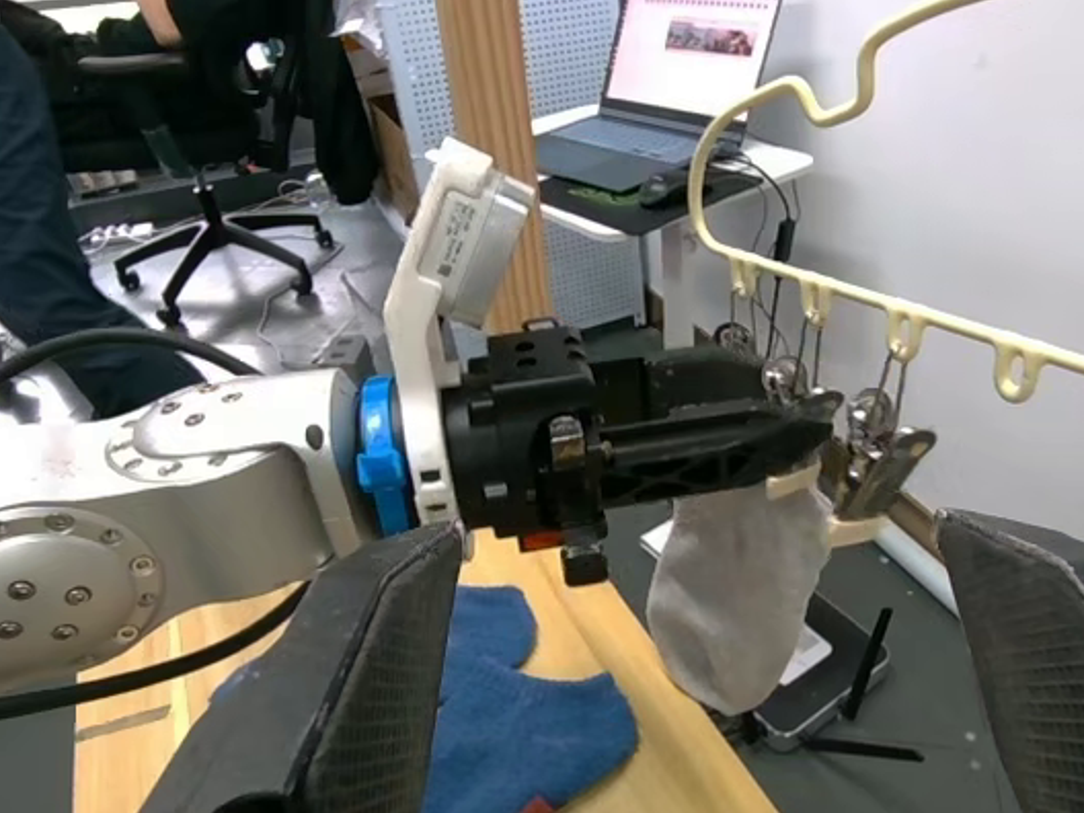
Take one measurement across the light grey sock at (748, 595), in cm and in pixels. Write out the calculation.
True span ~ 6.0 cm
Opposite edges: (658, 567), (803, 612)
Span in the image = sqrt((803 - 658)**2 + (612 - 567)**2) = 152 px
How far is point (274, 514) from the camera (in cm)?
21.2
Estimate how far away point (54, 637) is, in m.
0.199
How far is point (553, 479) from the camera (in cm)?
22.1
